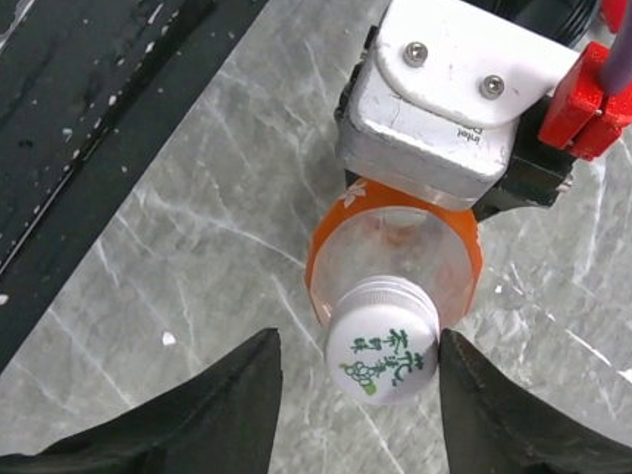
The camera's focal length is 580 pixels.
Taking depth into account, point column 444, row 34 and point column 255, row 96 are 25.1 cm apart.
Measured from the camera, point column 595, row 165 is 42.9 cm away.
Between point column 503, row 451 and point column 396, row 473, the more distant from the lens is point column 396, row 473.
